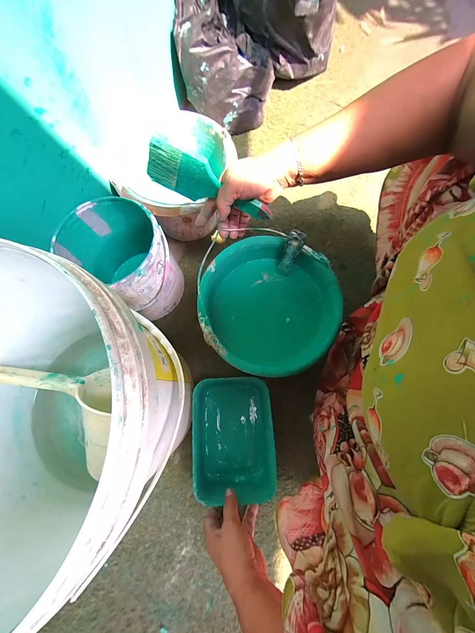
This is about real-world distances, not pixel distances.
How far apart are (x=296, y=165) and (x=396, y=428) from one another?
0.31 metres

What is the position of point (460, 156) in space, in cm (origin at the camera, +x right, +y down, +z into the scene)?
(26.2, -18.8, 28.9)

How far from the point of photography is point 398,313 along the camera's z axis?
0.23 metres

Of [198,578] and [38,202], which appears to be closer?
[38,202]

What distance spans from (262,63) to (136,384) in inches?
36.20

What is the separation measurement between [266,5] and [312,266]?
30.02 inches

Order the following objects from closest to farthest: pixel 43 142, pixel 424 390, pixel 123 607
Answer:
pixel 424 390
pixel 43 142
pixel 123 607

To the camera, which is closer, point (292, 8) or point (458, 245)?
point (458, 245)

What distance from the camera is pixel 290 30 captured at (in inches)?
26.00

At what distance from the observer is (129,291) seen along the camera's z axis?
1.387 ft

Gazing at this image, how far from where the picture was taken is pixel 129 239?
569 millimetres

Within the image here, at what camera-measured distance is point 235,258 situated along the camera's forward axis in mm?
462

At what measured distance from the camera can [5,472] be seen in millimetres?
353

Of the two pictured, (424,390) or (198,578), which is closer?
(424,390)

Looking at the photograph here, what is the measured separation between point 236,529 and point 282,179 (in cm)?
48.4

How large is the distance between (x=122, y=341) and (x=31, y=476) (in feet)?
1.20

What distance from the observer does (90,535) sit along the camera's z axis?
15.9 cm

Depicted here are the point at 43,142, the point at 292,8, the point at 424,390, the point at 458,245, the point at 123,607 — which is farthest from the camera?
the point at 292,8

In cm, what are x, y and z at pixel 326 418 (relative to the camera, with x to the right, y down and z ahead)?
(14.3, 16.5, 39.6)

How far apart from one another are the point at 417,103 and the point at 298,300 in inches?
11.61

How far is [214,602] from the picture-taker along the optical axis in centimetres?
43.9

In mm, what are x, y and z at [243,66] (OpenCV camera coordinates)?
(14, -623, 611)

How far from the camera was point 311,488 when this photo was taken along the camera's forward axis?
398 millimetres
